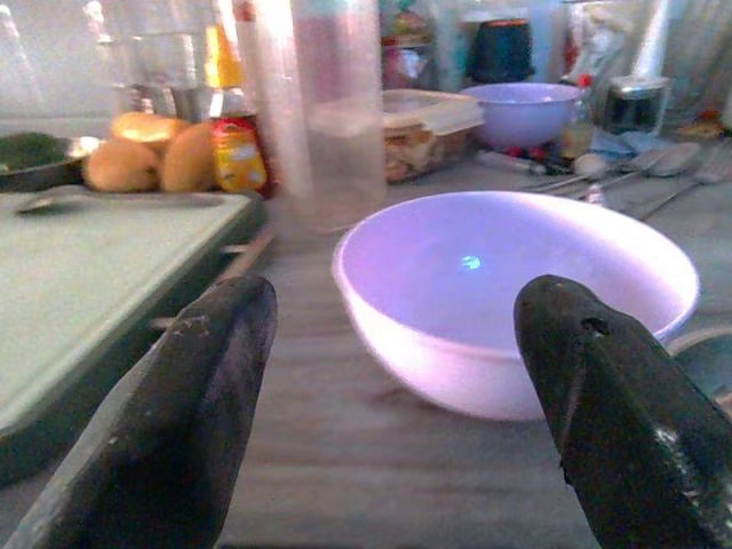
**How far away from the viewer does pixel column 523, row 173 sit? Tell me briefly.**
Roughly 0.48 m.

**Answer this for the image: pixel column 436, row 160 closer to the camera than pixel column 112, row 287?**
nope

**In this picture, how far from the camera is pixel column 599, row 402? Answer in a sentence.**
Its depth is about 0.07 m.

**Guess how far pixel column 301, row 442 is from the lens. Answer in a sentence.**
It's about 0.20 m away.

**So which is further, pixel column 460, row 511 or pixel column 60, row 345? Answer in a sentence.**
Pixel column 60, row 345 is the farther one.

